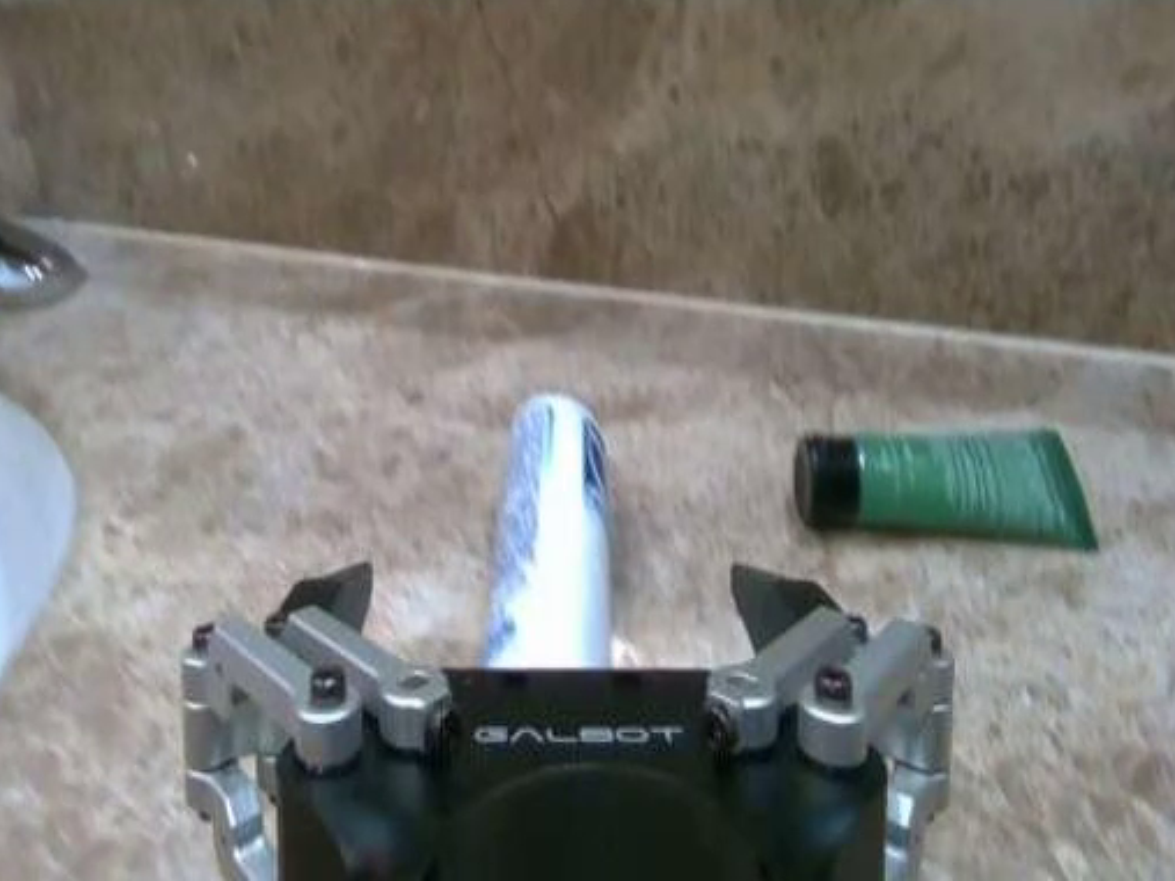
Input: How much does the green tube located at (949, 481) measure along its longest side? Answer in centimetres.
Output: 10.3
